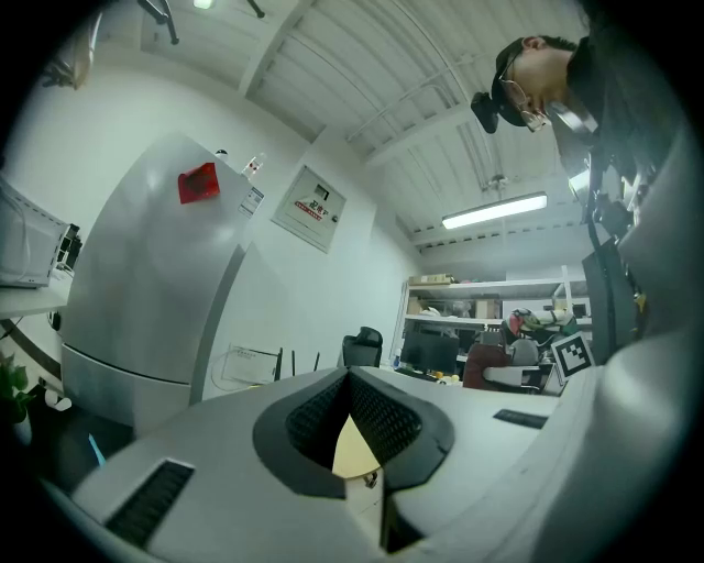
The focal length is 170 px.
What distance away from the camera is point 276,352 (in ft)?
3.158

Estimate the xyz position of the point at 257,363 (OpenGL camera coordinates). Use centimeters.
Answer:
(-55.8, -48.5, -86.6)

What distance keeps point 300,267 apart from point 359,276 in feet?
1.857

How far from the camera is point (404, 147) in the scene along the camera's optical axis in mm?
1304

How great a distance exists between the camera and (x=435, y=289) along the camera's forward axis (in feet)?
6.936

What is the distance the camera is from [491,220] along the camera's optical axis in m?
1.894

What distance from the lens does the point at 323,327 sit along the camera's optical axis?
3.986 feet

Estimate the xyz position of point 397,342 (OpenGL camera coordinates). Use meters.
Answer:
(0.630, -0.809, -2.132)

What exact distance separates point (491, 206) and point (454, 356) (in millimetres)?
1574

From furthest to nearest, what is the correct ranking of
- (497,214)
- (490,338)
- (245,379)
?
(497,214) > (490,338) > (245,379)

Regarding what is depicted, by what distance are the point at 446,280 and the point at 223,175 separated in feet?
7.428

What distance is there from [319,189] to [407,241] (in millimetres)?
1842

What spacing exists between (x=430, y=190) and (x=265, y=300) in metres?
2.228

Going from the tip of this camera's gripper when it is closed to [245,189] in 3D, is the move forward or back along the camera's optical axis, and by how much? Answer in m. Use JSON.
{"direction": "forward", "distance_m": 0.467}

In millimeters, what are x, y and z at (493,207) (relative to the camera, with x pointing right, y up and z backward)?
(1451, 773, -1303)

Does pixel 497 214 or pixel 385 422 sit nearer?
pixel 385 422

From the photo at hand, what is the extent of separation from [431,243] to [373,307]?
1905 mm

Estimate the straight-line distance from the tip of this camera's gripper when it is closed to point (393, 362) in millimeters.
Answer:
1980

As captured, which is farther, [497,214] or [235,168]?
[497,214]

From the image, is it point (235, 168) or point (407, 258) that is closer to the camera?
point (235, 168)

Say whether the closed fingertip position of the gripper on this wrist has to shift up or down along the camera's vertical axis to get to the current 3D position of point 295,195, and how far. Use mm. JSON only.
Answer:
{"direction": "up", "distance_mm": 686}

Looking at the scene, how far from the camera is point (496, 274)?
2.403m

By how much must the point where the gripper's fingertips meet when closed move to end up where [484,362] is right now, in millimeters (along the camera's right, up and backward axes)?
(233, -91, -126)

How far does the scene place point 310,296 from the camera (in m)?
1.156

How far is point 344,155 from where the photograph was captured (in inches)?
56.41

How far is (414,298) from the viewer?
225.2 centimetres

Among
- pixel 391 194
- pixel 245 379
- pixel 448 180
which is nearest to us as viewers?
pixel 245 379
